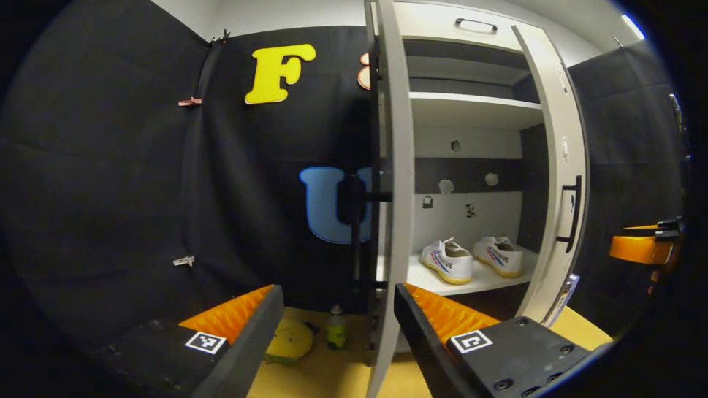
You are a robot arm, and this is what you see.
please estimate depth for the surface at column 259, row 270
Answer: The camera is 83.4 centimetres from the surface at column 259, row 270.
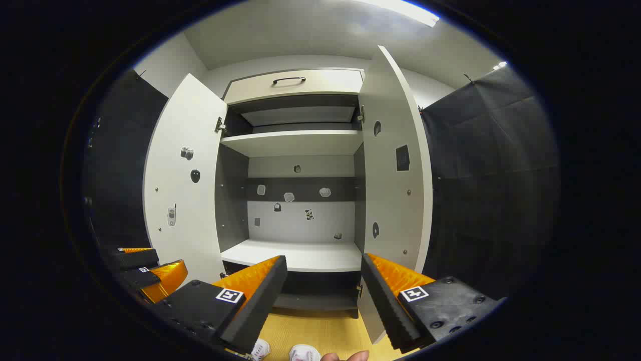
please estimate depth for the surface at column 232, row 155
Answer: The camera is 55.5 centimetres from the surface at column 232, row 155.
